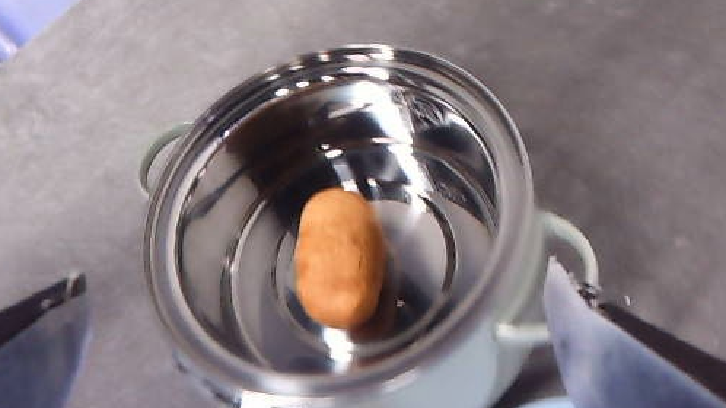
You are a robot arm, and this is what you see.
To avoid crossing, the arm entering from the image's left edge should take which object, the steamer or the orange-brown potato?

The steamer.

Facing the camera, which way do I nudge the orange-brown potato so it gets nearer the steamer, my left or right?

Right.

